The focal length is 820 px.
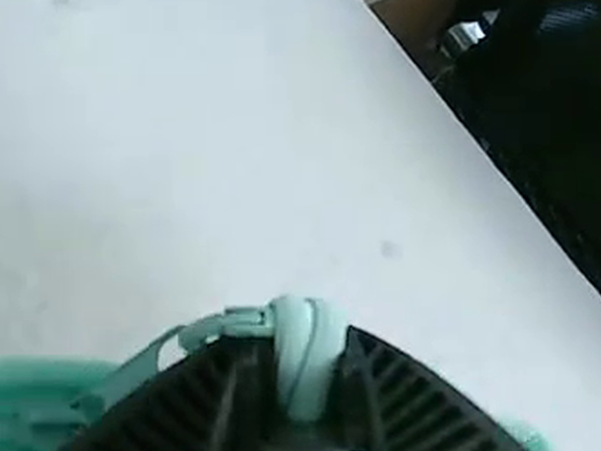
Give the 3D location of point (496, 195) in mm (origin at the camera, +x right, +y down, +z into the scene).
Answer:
(125, -19, 516)

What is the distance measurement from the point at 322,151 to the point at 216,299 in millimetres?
123

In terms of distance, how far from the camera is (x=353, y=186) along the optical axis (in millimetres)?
469

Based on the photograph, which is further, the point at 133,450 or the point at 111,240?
the point at 111,240

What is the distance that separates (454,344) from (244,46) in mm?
213

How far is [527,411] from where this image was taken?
437mm

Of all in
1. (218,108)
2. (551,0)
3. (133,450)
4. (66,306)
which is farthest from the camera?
(551,0)

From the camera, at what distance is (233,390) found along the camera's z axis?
0.121m

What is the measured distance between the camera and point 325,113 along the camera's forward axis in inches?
19.28

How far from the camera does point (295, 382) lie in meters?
0.133

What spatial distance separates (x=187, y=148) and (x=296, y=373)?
1.024 ft

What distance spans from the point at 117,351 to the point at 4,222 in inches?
3.00

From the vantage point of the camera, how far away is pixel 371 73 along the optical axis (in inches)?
20.66

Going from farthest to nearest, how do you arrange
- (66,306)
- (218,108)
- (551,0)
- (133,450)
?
(551,0)
(218,108)
(66,306)
(133,450)

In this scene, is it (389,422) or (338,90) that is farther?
(338,90)

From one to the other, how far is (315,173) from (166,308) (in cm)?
12.7

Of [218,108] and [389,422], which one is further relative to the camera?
[218,108]

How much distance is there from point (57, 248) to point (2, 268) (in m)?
0.025

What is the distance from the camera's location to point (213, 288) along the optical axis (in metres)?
0.395

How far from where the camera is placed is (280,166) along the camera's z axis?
17.84 inches

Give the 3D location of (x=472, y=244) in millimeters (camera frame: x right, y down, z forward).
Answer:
(103, 11, 485)

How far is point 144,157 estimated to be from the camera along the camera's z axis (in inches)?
16.44

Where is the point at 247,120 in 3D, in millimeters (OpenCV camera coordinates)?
(-30, -59, 460)
